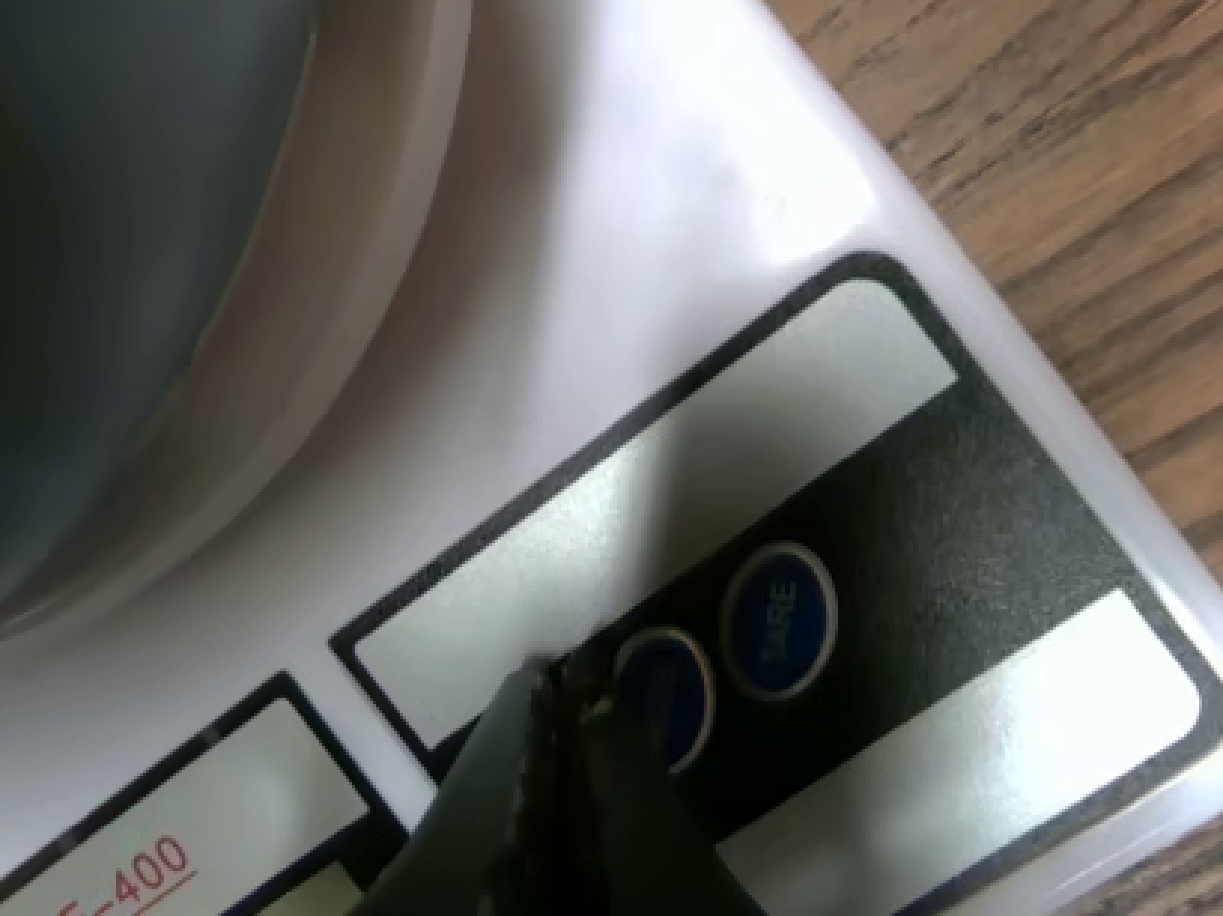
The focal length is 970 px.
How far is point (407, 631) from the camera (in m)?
0.10
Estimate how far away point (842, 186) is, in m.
0.09
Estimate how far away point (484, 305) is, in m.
0.10
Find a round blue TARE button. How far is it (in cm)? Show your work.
Position in the image: (783, 601)
Endpoints: (780, 544), (780, 699)
Apparent size = 699 − 544 = 155 px
Real size ≈ 1.5 cm
Distance = focal length × real size / apparent size = 970 × 1.5 / 155 = 9.4 cm
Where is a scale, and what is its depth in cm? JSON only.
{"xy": [702, 377], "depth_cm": 9.3}
